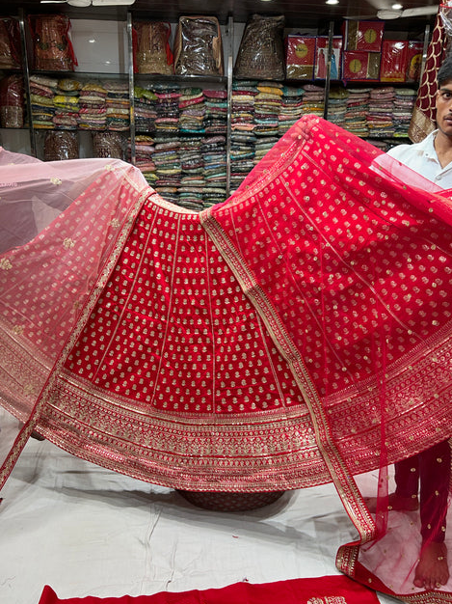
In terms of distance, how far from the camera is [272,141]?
14.2 feet

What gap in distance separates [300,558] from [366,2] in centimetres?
371

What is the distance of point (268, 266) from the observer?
157 centimetres

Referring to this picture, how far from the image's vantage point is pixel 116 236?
1659 mm

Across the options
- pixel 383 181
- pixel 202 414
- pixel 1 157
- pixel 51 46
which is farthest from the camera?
pixel 51 46

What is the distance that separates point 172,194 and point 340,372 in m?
3.18

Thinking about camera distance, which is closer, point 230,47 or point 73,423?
point 73,423

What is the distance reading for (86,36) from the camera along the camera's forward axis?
13.0 feet

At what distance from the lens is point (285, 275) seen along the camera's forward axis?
1.55 meters

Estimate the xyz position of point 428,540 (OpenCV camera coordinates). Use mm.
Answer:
(577, 681, 1431)

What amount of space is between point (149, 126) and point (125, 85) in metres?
0.36

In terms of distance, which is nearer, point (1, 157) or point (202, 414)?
point (202, 414)

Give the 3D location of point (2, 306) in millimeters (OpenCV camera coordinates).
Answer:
(-750, 15, 1670)

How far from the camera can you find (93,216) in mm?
1665

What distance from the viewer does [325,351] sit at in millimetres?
1517

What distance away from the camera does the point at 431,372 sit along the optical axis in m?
1.39

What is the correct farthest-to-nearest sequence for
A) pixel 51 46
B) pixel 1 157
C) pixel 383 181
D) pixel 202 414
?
pixel 51 46, pixel 1 157, pixel 202 414, pixel 383 181

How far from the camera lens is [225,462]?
5.35 feet

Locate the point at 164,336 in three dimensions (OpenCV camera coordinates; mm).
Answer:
(-203, 113, 1647)

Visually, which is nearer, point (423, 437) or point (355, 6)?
point (423, 437)

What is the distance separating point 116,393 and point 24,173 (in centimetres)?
80

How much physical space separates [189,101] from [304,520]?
3400 mm

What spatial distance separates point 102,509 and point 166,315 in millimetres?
756
